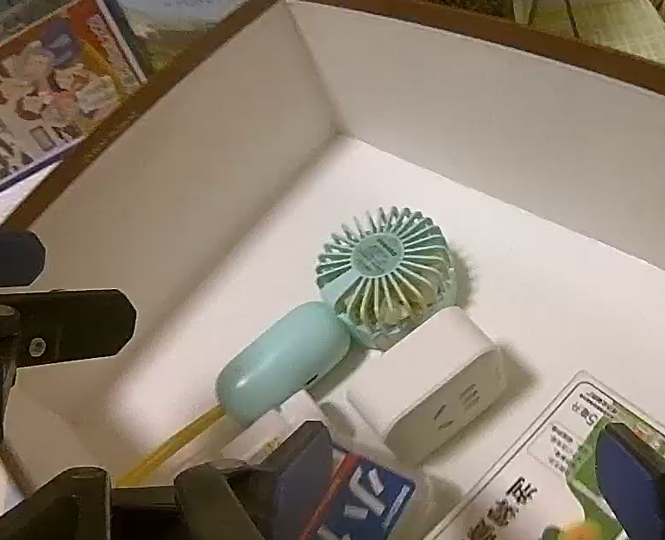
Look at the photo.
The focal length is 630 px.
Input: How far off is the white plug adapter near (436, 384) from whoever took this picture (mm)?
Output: 237 mm
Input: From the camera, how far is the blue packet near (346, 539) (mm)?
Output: 226 mm
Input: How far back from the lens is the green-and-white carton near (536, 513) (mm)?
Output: 208 mm
